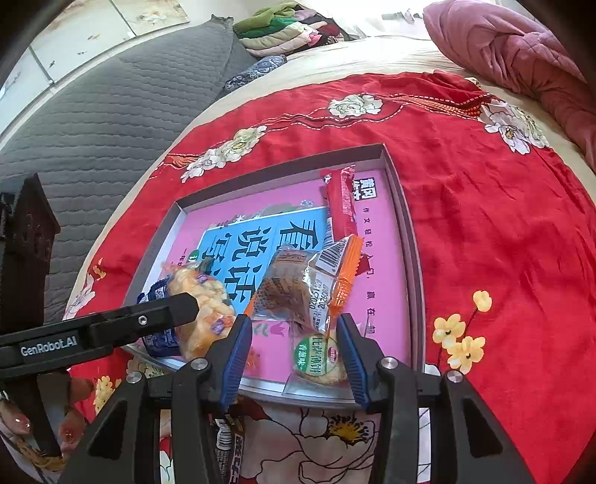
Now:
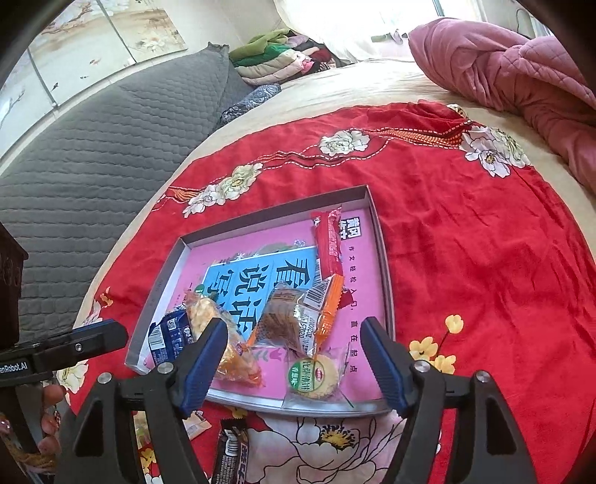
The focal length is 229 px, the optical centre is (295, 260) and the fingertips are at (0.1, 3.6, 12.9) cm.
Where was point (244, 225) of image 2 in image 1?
[245, 186]
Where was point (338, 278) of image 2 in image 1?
[356, 238]
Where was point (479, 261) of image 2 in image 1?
[507, 235]
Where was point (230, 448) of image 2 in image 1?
[222, 441]
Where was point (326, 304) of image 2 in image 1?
[342, 268]
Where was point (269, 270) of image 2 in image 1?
[272, 233]
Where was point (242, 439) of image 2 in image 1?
[236, 429]
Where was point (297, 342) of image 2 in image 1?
[305, 314]
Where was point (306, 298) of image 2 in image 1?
[319, 259]
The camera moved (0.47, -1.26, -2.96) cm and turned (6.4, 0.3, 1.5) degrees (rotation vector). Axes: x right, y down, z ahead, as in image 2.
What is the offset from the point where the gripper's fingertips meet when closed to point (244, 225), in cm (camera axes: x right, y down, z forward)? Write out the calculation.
Match in image 1: (245, 186)
Lens distortion: too large to triangulate
Estimated depth ≈ 31.2 cm
Right of the camera ≈ -7.1 cm
Down from the camera ≈ -4.9 cm
From the fingertips = (right, down, depth) − fingertips = (-7.1, -4.9, 31.2) − (0.1, 3.6, 12.9) = (-7.2, -8.5, 18.3) cm
If I closed now, would that point be between the fingertips? no
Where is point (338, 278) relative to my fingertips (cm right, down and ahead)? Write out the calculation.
Match in image 1: (356, 238)
Lens distortion: small
Corrected for the turn = (356, 238) rotated by (-6.4, -0.3, -1.5) degrees = (354, 262)
Parallax in x = 354 − 338 = 16 px
Pixels from centre = 354 − 295 = 59 px
Depth = (focal length × move right − pixels from centre × move ahead) / parallax = (229 × 0.47 − 59 × (-2.96)) / 16 = (107.63 − (-174.64)) / 16 = 282.27 / 16 = 17.6 cm
Right of the camera = (x − centre x) × depth / focal length = (338 − 295) × 17.6 / 229 = 3.3 cm
Down from the camera = (y − centre y) × depth / focal length = (278 − 260) × 17.6 / 229 = 1.4 cm
From the fingertips = (right, down, depth) − fingertips = (3.3, 1.4, 17.6) − (0.1, 3.6, 12.9) = (3.2, -2.2, 4.7) cm
If I closed now, would that point be between the fingertips? no
